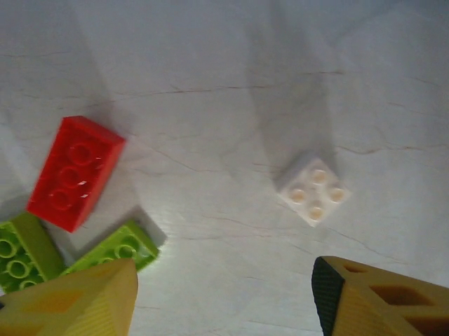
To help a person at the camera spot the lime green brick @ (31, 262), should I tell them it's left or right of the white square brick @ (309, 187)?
Left.

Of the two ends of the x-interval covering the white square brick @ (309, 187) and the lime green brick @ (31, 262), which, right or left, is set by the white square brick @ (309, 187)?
Right.

